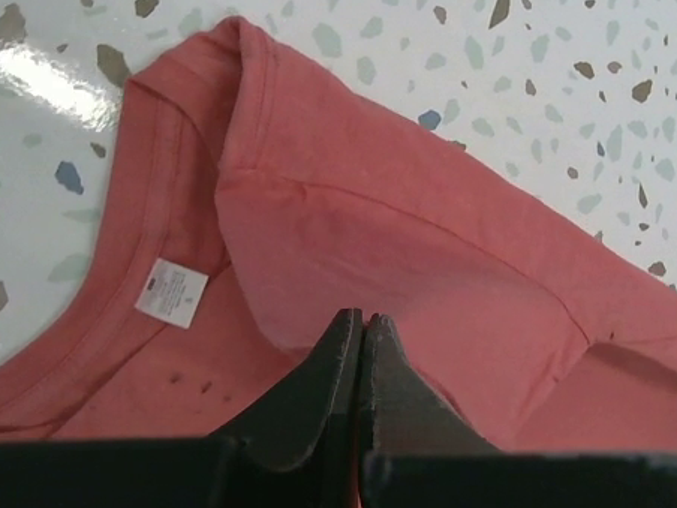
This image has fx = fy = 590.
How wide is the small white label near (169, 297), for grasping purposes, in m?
Looks like 0.026 meters.
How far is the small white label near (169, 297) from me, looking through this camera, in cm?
Its depth is about 28.1 centimeters.
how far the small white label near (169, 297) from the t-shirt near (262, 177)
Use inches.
I get 2.9 inches.
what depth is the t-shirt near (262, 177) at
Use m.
It's roughly 0.286 meters from the lens.
